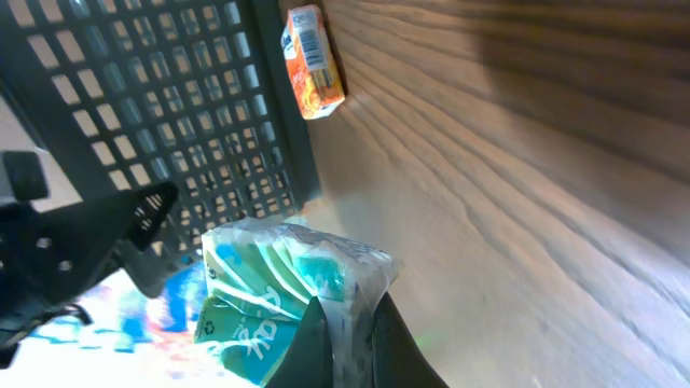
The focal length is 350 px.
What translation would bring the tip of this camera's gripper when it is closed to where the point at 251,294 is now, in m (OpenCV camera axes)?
(-0.028, -0.002, 0.016)

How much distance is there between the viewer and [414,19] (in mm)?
148

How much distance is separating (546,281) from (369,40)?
15.1 centimetres

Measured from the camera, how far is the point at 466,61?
126 millimetres

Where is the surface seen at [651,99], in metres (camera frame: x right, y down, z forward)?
(0.066, -0.020, 0.074)

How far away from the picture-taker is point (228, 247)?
0.357 feet

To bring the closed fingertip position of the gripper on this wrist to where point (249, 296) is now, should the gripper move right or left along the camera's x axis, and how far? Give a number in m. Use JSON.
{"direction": "left", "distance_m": 0.029}

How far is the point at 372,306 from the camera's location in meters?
0.080

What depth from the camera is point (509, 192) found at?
5.00 inches

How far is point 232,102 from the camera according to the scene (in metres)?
0.419

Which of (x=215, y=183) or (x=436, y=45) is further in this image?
(x=215, y=183)

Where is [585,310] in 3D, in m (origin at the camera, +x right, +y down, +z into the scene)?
(0.078, 0.038, 0.110)

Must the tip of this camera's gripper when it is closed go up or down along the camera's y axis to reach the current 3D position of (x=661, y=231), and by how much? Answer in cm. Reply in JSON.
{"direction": "up", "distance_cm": 2.6}

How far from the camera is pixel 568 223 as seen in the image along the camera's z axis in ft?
0.347

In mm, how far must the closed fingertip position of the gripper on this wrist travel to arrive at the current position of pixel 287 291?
19

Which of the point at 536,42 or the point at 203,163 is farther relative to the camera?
the point at 203,163

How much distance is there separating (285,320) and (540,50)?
10.8 cm

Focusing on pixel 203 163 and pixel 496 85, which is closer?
pixel 496 85

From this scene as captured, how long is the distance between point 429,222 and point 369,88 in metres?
0.092

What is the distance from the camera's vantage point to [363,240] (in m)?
0.377

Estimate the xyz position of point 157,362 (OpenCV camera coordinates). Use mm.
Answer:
(-575, 533, 1084)

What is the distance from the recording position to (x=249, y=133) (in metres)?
0.445

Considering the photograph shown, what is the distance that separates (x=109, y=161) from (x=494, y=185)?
408 millimetres

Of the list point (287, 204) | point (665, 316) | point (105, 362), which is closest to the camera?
point (665, 316)

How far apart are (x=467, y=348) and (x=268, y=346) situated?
0.149m

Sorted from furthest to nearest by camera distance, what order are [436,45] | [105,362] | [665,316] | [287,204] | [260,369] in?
1. [105,362]
2. [287,204]
3. [436,45]
4. [260,369]
5. [665,316]
